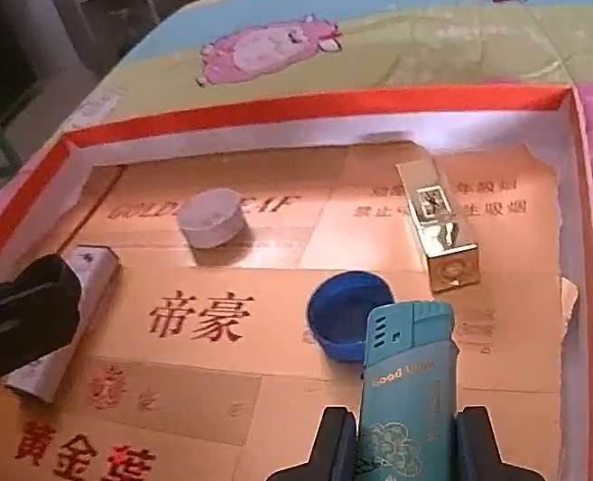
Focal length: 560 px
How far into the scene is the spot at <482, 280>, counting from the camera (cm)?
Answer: 19.1 centimetres
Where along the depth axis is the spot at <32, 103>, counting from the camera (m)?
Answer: 2.520 metres
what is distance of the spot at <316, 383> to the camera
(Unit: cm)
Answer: 18.6 centimetres
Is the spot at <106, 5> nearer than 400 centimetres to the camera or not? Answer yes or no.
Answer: Yes
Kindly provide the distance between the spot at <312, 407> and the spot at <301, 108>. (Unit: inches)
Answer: 6.0 inches
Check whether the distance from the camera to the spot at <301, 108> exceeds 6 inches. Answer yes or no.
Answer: Yes
